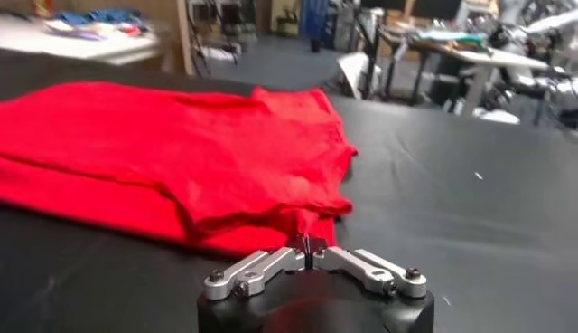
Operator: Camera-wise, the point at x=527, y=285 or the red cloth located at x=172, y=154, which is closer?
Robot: The point at x=527, y=285.
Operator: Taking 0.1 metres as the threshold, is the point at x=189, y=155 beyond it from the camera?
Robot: Yes.
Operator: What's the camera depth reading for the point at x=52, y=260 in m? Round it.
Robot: 0.22 metres.
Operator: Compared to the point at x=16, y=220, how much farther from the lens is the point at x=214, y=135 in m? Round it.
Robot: 0.13 metres.
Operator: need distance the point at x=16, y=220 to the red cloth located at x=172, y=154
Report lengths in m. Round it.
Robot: 0.14 metres.
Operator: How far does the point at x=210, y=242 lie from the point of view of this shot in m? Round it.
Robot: 0.23 metres.
